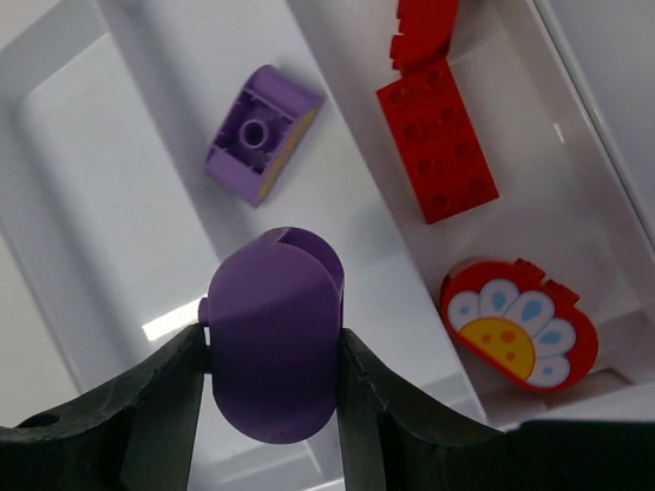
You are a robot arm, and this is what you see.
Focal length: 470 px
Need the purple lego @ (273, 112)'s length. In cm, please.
5.8 centimetres
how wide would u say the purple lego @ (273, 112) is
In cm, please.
3.4 centimetres
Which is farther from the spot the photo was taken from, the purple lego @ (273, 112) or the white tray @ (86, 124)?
the white tray
